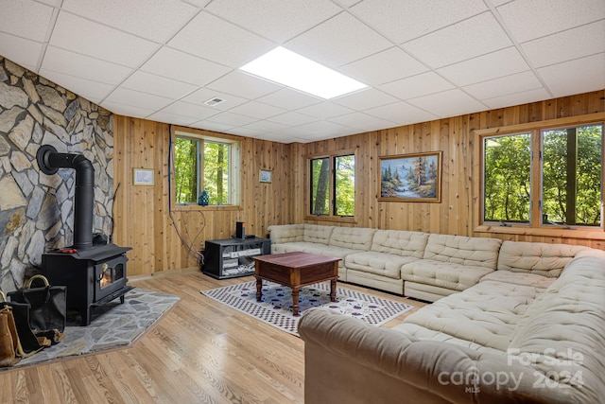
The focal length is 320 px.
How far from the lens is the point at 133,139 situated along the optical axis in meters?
5.10

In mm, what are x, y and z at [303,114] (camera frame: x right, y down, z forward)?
(21, -1309, 4805)

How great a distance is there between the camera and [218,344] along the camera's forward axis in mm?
2902

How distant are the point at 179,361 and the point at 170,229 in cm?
326

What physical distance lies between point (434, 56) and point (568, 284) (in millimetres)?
2048

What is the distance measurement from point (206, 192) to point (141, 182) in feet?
3.71

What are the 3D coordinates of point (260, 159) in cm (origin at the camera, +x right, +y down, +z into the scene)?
(-89, -90, 673)

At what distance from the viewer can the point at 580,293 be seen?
1.83 metres

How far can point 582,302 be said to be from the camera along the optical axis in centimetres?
167

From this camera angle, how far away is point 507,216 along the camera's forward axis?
4480 mm

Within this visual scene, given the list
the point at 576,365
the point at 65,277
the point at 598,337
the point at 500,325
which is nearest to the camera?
the point at 576,365

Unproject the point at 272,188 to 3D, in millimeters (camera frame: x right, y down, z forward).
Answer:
(-650, -289, 6973)

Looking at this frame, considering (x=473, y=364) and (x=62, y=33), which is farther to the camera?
(x=62, y=33)

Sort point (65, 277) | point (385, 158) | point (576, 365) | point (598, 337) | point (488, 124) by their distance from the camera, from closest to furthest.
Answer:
point (576, 365)
point (598, 337)
point (65, 277)
point (488, 124)
point (385, 158)

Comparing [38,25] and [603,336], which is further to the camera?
[38,25]

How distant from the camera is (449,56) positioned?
280cm

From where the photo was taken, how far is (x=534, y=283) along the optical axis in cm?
332

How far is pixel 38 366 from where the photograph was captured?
8.20 feet

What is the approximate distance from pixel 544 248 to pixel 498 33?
2.65 meters

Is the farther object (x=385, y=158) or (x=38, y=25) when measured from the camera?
(x=385, y=158)

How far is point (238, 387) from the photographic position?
2258mm

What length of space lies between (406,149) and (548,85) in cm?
217

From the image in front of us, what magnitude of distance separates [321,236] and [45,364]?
4.55 m
